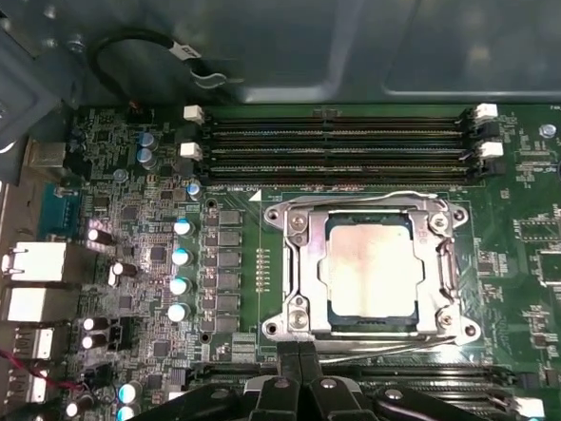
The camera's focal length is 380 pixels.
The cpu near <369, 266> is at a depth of 17.9 cm.
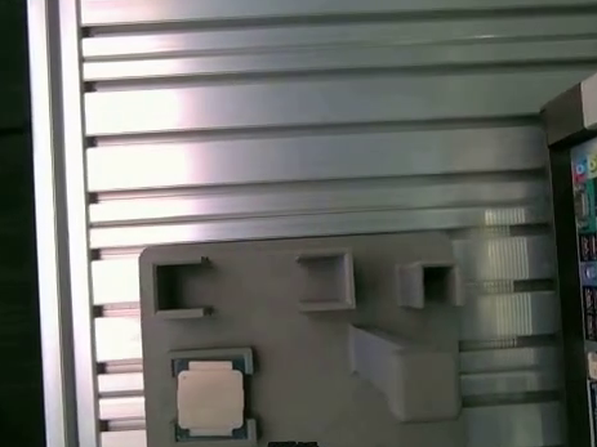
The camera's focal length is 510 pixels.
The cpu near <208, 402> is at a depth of 32.4 cm.
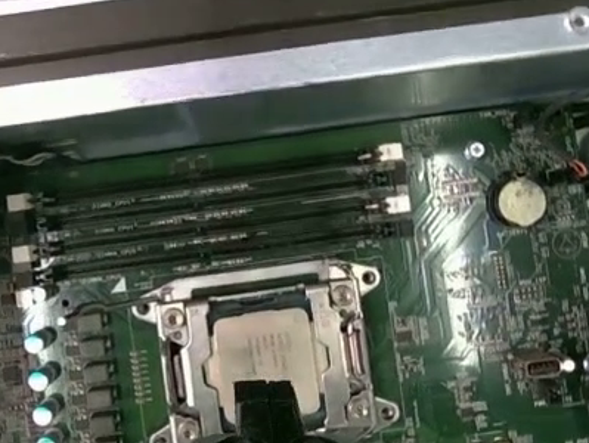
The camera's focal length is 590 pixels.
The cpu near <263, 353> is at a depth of 23.8 cm.
